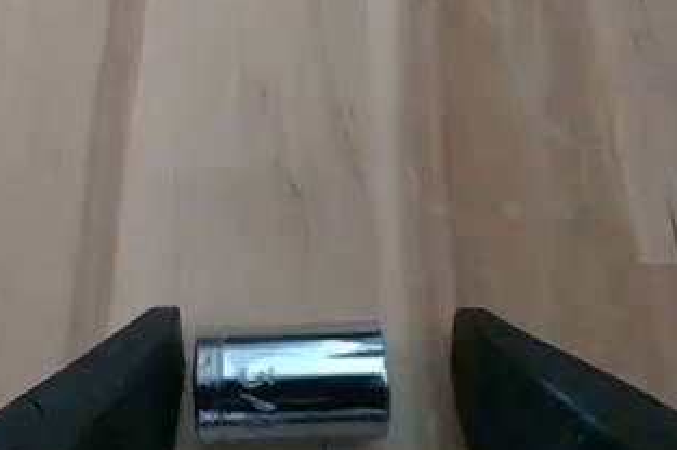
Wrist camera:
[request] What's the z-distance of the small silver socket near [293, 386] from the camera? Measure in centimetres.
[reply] 9.5 cm
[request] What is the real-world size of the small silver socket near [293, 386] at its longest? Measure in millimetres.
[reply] 26 mm
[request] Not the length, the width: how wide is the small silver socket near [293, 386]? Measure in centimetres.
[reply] 1.4 cm
